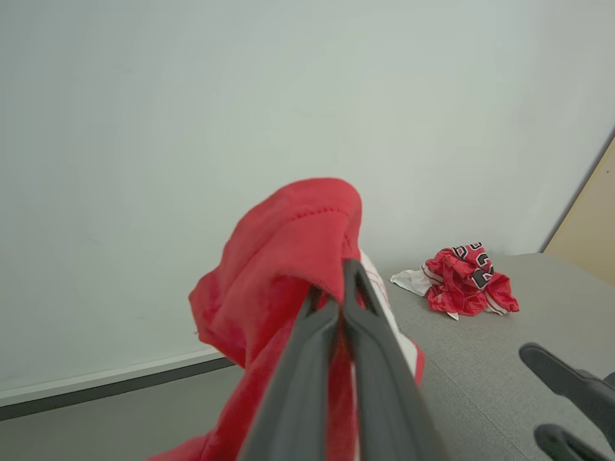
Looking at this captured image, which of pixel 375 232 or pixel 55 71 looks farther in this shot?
pixel 375 232

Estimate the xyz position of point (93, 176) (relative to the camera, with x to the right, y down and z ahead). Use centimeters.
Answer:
(-29.9, -7.6, 46.0)

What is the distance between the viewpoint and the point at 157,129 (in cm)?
47.1

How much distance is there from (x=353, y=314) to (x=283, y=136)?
52.8cm

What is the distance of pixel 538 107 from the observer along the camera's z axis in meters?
0.92

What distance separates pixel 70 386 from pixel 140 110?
1.677 feet

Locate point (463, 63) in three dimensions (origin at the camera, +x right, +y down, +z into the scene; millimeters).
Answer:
(354, -380, 693)

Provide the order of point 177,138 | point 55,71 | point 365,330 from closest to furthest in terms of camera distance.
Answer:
point 365,330 < point 55,71 < point 177,138

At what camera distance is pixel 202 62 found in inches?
18.10

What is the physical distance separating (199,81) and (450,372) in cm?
58.1

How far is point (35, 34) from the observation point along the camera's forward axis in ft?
1.21

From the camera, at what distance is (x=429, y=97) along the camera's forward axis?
0.69 metres

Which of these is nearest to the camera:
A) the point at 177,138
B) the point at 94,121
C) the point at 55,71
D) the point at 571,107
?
the point at 55,71

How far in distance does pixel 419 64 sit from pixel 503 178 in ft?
1.94

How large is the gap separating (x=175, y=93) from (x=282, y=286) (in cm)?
45.1

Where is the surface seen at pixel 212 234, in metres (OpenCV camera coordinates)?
(-0.173, 0.007, 0.589)

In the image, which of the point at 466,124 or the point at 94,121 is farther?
the point at 466,124

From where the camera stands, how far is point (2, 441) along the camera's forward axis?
1.706 ft

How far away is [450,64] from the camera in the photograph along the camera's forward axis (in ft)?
2.21

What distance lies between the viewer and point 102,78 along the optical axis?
41.6 centimetres

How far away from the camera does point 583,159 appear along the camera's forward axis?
127.7cm

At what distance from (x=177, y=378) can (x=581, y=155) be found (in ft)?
5.57

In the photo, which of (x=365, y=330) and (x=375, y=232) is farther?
(x=375, y=232)
